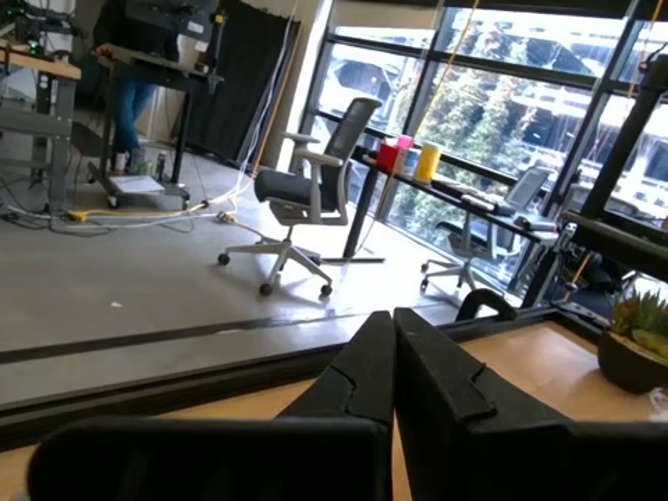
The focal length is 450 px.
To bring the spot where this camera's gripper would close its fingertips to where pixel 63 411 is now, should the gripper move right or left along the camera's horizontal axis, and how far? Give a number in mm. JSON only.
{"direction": "left", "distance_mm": 177}

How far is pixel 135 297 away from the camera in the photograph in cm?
194.8

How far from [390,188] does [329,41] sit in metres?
1.839

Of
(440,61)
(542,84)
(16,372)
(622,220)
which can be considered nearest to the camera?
(622,220)

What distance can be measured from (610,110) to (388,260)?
1820mm

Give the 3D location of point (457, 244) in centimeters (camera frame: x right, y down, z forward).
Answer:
(87.8, -4.4, 319.8)

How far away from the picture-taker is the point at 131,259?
2.268 metres

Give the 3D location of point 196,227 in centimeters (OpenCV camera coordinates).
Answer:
(-88.8, -14.8, 293.3)

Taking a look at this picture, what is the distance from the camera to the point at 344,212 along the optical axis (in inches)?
98.54

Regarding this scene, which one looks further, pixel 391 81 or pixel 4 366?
pixel 391 81

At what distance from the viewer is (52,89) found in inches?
93.92

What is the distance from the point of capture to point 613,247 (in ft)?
3.240

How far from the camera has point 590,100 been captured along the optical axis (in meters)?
3.053

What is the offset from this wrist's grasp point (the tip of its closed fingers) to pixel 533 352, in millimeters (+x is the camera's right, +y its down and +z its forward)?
(258, 118, 492)

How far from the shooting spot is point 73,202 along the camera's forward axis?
2658mm

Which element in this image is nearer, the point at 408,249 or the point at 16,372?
the point at 16,372

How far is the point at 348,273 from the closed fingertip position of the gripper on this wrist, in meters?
2.850

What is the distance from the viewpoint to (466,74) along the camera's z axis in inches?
144.41

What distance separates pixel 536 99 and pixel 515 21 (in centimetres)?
64.2

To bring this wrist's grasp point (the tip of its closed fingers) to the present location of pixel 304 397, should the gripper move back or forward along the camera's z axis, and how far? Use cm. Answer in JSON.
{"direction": "back", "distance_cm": 4.4}

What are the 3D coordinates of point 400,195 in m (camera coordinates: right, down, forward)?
(0.576, -0.477, 3.919)

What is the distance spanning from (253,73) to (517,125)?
2372 millimetres

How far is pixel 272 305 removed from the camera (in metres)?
2.228

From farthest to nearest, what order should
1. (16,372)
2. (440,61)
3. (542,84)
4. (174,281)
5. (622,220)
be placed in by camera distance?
(440,61) > (542,84) > (174,281) > (16,372) > (622,220)

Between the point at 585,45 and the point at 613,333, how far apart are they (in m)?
3.218

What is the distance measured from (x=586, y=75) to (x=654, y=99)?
8.145 feet

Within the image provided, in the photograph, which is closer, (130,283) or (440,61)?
(130,283)
